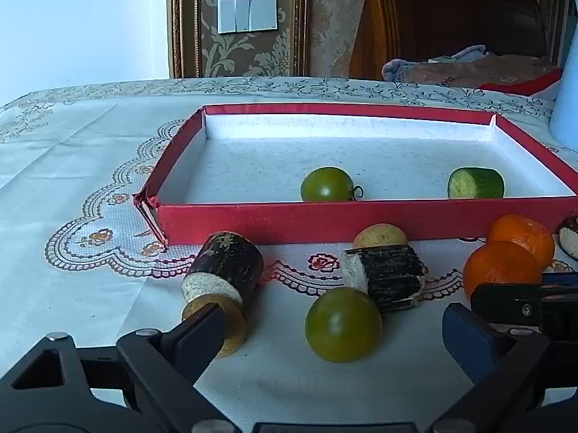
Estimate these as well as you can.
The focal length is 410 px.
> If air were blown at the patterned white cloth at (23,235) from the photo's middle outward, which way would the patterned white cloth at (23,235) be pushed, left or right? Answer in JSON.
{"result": "left"}
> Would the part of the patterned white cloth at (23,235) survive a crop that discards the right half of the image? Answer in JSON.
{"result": "yes"}
